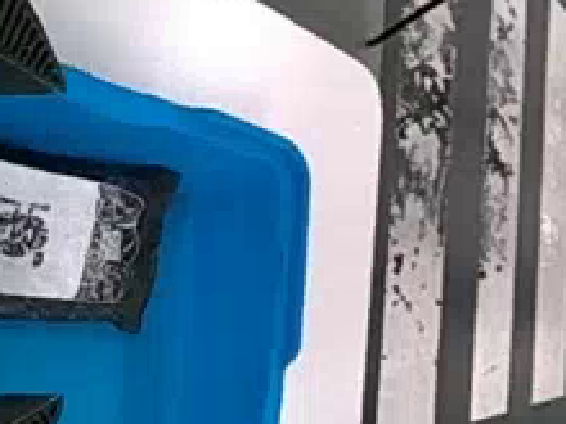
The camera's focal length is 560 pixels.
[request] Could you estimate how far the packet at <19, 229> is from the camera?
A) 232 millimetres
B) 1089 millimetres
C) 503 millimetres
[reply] A
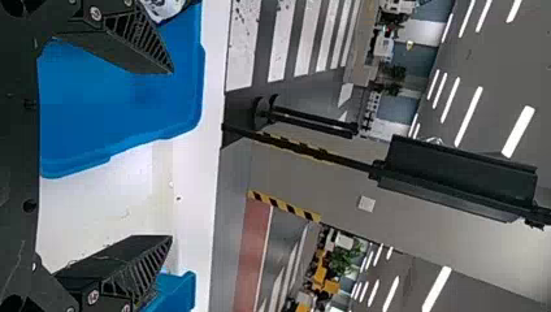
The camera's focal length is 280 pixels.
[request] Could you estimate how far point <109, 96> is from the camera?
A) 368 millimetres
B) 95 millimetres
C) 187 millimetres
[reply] A
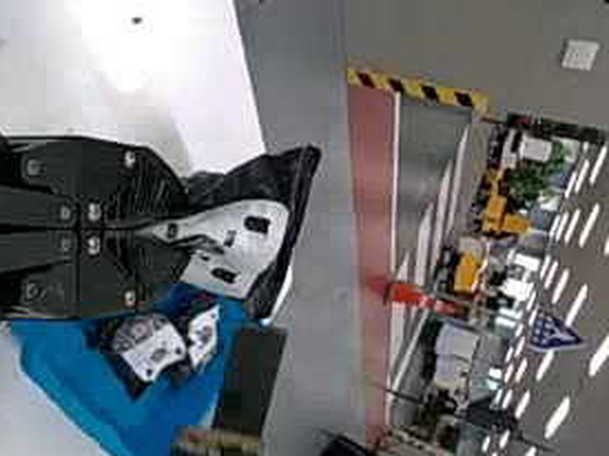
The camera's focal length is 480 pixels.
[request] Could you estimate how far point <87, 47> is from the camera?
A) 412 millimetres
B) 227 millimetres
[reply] A
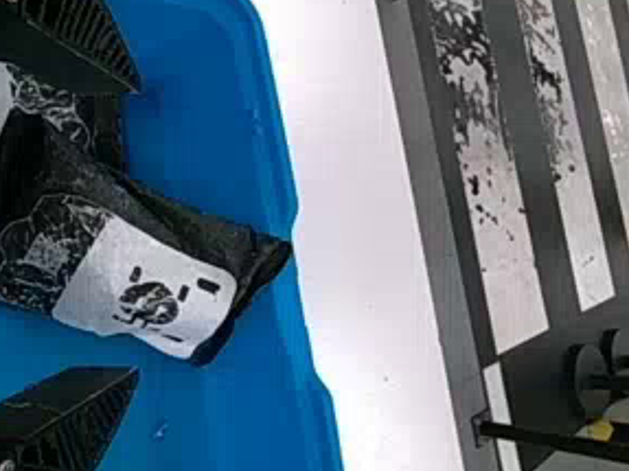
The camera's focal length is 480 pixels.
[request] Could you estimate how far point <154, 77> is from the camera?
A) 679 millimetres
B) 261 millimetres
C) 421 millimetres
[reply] B
